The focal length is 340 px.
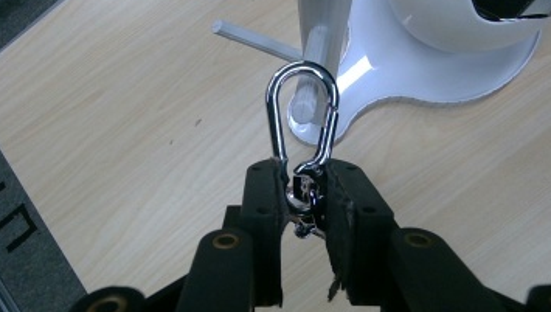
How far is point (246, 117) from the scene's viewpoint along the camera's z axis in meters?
0.330

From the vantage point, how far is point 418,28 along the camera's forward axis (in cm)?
26.7

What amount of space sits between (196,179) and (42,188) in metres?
0.165

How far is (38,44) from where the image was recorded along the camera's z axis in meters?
0.365

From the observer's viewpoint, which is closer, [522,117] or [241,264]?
[241,264]

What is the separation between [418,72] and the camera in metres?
0.304

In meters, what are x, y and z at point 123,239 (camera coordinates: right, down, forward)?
(-0.150, 0.083, 0.328)

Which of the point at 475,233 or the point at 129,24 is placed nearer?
the point at 475,233

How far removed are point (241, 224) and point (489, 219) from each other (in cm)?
29.5

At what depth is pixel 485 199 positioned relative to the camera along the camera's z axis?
29.7cm

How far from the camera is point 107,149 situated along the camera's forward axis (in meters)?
0.342

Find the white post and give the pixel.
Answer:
(323, 6)

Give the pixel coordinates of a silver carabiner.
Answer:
(303, 106)

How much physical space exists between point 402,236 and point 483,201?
274mm

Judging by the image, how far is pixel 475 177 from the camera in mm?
300

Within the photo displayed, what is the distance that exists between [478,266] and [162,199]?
0.973ft

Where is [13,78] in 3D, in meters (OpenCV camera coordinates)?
(-0.284, -0.084, 0.363)

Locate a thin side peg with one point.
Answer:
[255,41]

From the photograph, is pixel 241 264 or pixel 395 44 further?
pixel 395 44

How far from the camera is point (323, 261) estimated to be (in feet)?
1.002
